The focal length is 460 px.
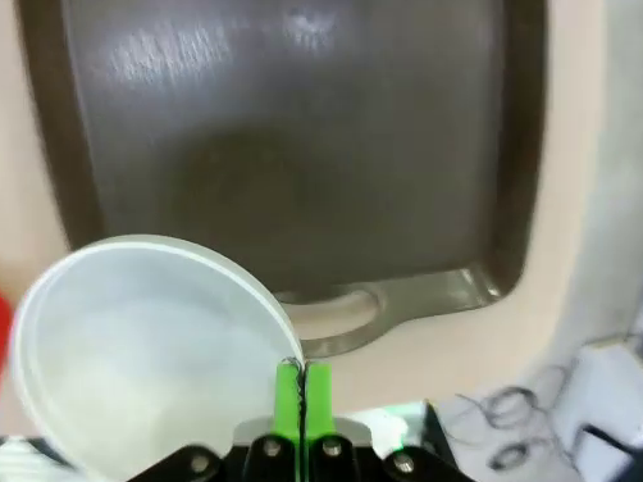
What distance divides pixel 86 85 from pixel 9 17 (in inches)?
2.68

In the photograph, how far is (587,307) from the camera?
1.644m

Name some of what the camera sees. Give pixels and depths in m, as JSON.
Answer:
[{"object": "tray", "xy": [292, 100], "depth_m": 0.253}, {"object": "bowl", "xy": [137, 344], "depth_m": 0.168}]

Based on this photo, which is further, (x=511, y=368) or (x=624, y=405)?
(x=624, y=405)

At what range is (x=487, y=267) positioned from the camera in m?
0.319

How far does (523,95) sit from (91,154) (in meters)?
0.262

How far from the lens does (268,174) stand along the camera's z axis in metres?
0.272

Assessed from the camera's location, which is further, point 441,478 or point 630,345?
point 630,345

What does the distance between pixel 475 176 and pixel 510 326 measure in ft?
0.474

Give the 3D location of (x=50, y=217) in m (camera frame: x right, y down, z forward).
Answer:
(-0.172, -0.017, 0.262)

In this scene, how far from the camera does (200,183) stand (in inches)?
10.52

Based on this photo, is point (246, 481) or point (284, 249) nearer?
point (246, 481)

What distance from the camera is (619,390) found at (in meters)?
1.518

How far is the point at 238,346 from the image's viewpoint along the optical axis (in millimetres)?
175

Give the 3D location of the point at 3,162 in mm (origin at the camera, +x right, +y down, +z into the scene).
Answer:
(-198, -52, 240)

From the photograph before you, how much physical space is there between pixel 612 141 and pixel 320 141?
4.756ft

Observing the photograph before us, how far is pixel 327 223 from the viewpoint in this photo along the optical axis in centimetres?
29.2

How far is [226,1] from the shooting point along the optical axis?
22.2 cm
